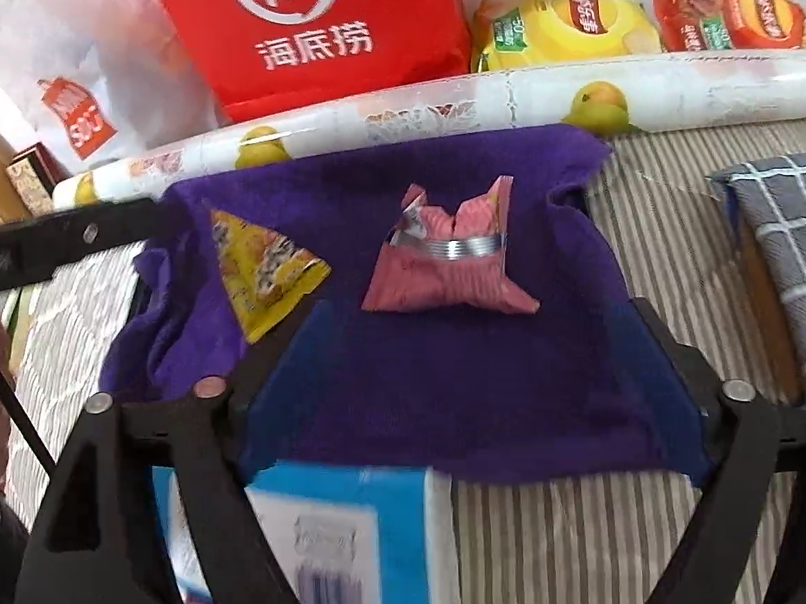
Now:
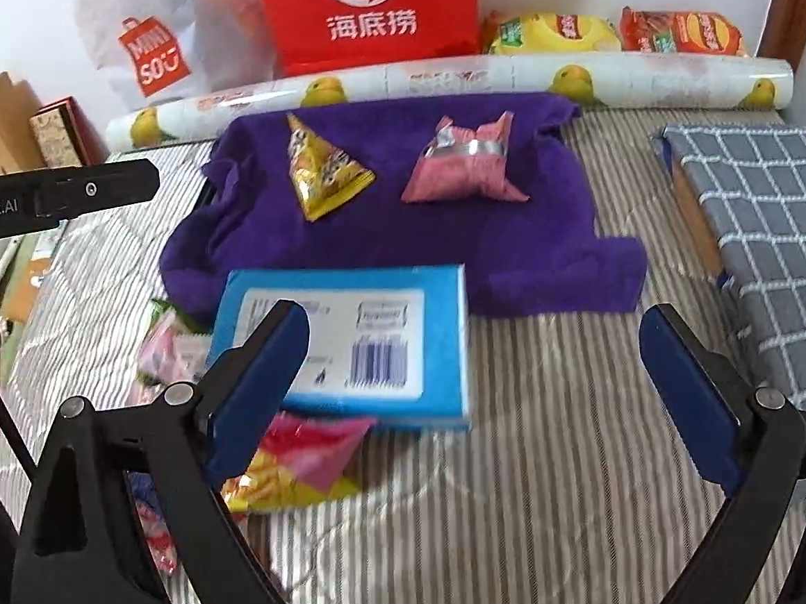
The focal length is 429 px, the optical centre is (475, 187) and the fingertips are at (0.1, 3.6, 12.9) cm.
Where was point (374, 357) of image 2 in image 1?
[322, 590]
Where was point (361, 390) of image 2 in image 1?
out of view
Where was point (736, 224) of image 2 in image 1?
out of view
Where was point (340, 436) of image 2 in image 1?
out of view
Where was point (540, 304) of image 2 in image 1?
[555, 475]
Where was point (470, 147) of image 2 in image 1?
[447, 248]
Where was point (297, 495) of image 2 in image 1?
out of view
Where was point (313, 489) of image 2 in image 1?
out of view
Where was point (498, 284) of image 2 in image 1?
[498, 456]
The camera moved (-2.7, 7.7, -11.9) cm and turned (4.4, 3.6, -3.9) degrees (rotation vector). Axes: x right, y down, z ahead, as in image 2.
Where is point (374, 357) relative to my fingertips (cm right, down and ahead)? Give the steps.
Match in image 1: (322, 590)
Lens distortion: too large to triangulate
Depth by eye ≈ 20.8 cm
Right of the camera ≈ -5.3 cm
Down from the camera ≈ 9.0 cm
Offset = (right, down, depth) - fingertips = (-5.3, 9.0, 20.8) - (0.1, 3.6, 12.9) = (-5.4, 5.4, 7.9) cm
Between the fingers? no
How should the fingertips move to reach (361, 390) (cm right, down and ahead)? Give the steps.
Match in image 1: out of view, so can't triangulate
Depth by eye ≈ 19.6 cm
Right of the camera ≈ -5.8 cm
Down from the camera ≈ 10.4 cm
Offset = (right, down, depth) - fingertips = (-5.8, 10.4, 19.6) - (0.1, 3.6, 12.9) = (-5.9, 6.8, 6.7) cm
Between the fingers? no
